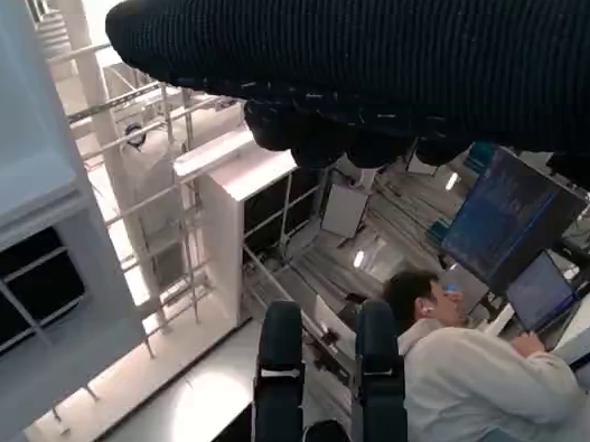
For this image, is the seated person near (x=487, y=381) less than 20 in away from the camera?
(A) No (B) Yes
A
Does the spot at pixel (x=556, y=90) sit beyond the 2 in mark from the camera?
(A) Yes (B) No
A
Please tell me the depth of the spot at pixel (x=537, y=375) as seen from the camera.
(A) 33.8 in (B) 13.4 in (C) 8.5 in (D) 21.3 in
A
